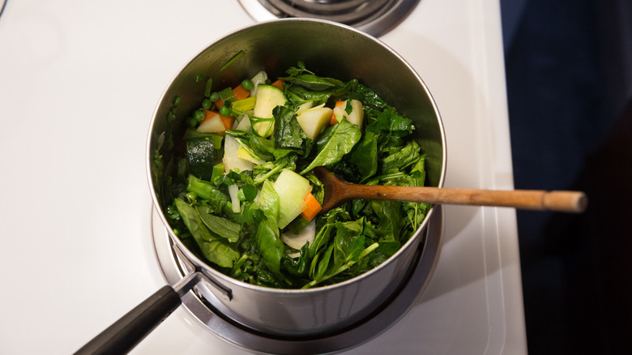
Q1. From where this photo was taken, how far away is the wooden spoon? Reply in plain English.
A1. I'd estimate 41.4 cm.

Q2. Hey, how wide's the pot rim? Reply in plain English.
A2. Close to 18.4 cm.

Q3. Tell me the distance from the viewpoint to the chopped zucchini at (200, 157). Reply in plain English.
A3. Depth: 53.6 cm.

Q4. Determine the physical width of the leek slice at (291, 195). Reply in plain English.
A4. 2.2 cm, roughly.

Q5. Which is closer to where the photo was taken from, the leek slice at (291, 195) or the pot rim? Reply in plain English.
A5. The pot rim is closest.

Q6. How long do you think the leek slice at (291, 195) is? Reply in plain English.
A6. Roughly 4.1 cm at its longest.

